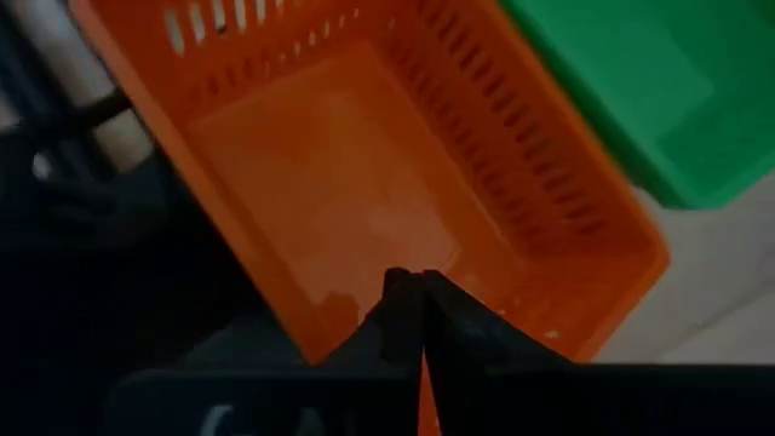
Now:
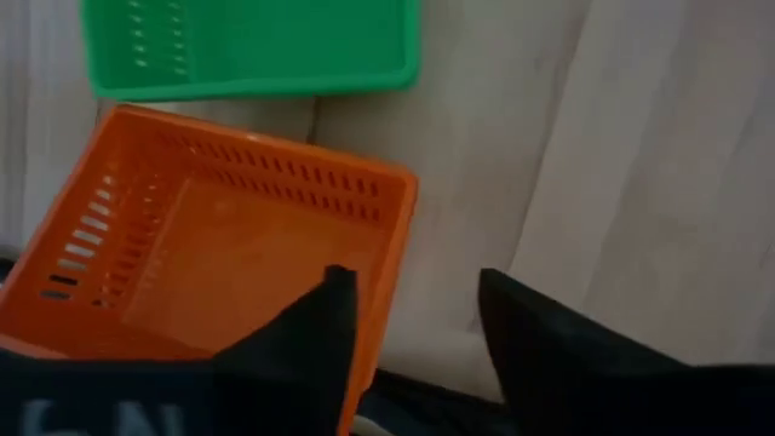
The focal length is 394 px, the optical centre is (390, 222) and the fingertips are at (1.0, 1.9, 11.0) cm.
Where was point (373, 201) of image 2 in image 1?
[570, 232]
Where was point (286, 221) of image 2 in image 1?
[433, 169]
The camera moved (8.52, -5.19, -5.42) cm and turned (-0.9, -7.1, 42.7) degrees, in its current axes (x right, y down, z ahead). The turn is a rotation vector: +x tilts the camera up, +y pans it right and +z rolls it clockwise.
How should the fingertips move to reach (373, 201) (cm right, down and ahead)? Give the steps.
Match in image 1: (570, 232)
Lens distortion: small
With the camera's turn undone = (570, 232) rotated by (0.9, 7.1, -42.7) degrees = (582, 76)
Disparity in x = 582 - 373 = 209 px
Pixels from centre = 582 - 390 = 192 px
Depth = (focal length × move right - pixels from centre × move ahead) / disparity = (394 × 8.52 - 192 × (-5.42)) / 209 = (3356.88 - (-1040.64)) / 209 = 4397.52 / 209 = 21.0 cm
Right of the camera = (x - centre x) × depth / focal length = (373 - 390) × 21.0 / 394 = -0.9 cm
Down from the camera = (y - centre y) × depth / focal length = (201 - 222) × 21.0 / 394 = -1.1 cm
Offset = (right, down, depth) - fingertips = (-0.9, -1.1, 21.0) - (1.0, 1.9, 11.0) = (-1.9, -3.0, 10.0) cm
If I closed now, would that point be between the fingertips? no
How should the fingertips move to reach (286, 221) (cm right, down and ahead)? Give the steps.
Match in image 1: (433, 169)
Lens distortion: small
With the camera's turn undone = (433, 169) rotated by (0.9, 7.1, -42.7) degrees = (428, 130)
Disparity in x = 428 - 286 = 142 px
Pixels from centre = 428 - 390 = 38 px
Depth = (focal length × move right - pixels from centre × move ahead) / disparity = (394 × 8.52 - 38 × (-5.42)) / 142 = (3356.88 - (-205.96)) / 142 = 3562.84 / 142 = 25.1 cm
Right of the camera = (x - centre x) × depth / focal length = (286 - 390) × 25.1 / 394 = -6.6 cm
Down from the camera = (y - centre y) × depth / focal length = (221 - 222) × 25.1 / 394 = -0.1 cm
Offset = (right, down, depth) - fingertips = (-6.6, -0.1, 25.1) - (1.0, 1.9, 11.0) = (-7.6, -2.0, 14.1) cm
If I closed now, would that point be between the fingertips? no
